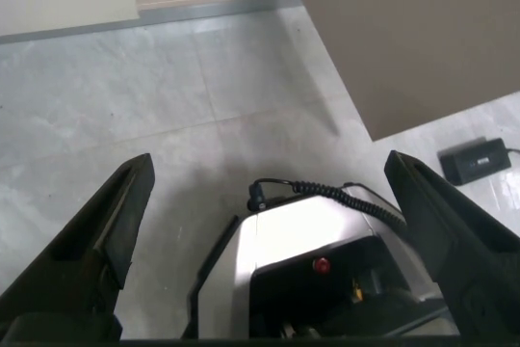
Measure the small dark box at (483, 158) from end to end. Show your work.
Real span ~ 19.2 cm
Edges: (444, 172), (506, 151)
Span in the image = sqrt((506 - 444)**2 + (172 - 151)**2) = 65 px
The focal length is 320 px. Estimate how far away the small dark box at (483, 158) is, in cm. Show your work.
Distance = focal length * real span / span in the image = 320 * 19.2 / 65 = 94.5 cm
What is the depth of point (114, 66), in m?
0.741
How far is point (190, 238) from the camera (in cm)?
74.3
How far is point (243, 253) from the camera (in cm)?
51.8
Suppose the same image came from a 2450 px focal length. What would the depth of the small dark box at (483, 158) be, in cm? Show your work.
Distance = focal length * real span / span in the image = 2450 * 19.2 / 65 = 723.7 cm
